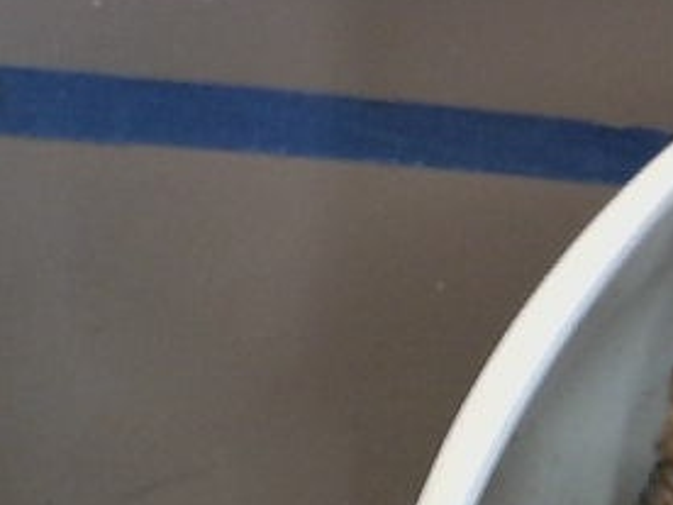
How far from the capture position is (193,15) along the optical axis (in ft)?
0.575

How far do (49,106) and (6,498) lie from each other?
2.54 inches

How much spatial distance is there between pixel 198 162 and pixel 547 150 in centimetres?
5.9

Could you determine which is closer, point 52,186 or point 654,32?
point 52,186

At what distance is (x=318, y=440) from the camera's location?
19.4cm

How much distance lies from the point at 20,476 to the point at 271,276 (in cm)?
5.3

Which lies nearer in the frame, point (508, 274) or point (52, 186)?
point (52, 186)

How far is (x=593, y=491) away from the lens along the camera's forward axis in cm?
17.1

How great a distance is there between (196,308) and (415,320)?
3.8cm

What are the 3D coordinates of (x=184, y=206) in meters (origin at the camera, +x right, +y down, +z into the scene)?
(-0.024, -0.007, 0.181)

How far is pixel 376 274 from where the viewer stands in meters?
0.191

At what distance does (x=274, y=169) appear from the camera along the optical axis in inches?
7.21

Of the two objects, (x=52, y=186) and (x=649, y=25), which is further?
(x=649, y=25)

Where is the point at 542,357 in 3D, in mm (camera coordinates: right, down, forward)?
(27, 14, 152)

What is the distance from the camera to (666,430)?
16.4 centimetres

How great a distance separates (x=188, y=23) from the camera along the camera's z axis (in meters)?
0.175

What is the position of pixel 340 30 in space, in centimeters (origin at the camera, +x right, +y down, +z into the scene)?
(0.0, -3.4, 18.2)

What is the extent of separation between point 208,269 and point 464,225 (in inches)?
1.73

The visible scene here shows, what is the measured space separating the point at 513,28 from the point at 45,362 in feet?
0.304

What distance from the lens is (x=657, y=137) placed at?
20.0 centimetres

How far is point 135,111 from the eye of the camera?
176 millimetres
